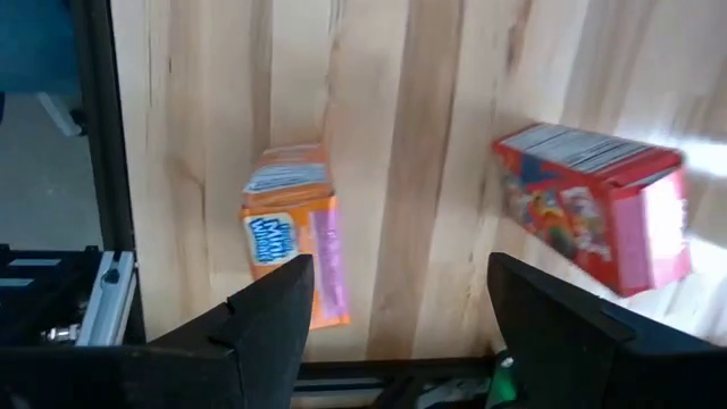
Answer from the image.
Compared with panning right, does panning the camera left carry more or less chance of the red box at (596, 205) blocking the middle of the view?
Less
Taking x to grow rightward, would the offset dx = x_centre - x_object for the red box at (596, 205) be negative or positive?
Negative
